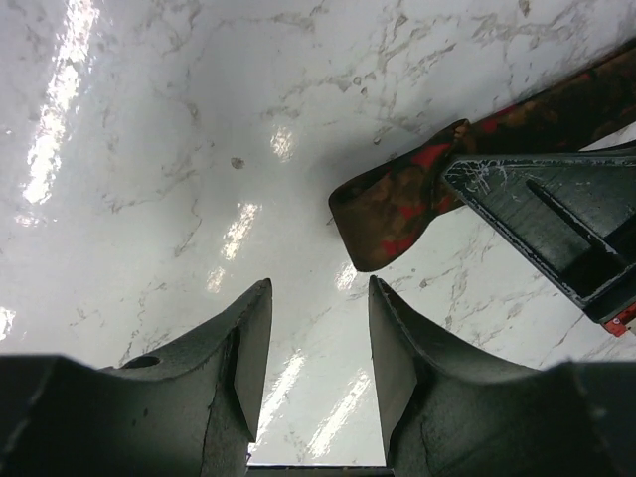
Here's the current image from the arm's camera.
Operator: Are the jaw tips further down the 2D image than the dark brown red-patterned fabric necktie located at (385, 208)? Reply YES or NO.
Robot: YES.
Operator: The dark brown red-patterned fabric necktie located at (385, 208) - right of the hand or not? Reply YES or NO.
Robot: YES
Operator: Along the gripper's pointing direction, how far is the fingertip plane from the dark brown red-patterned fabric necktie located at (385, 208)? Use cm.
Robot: The dark brown red-patterned fabric necktie located at (385, 208) is 3.6 cm ahead.
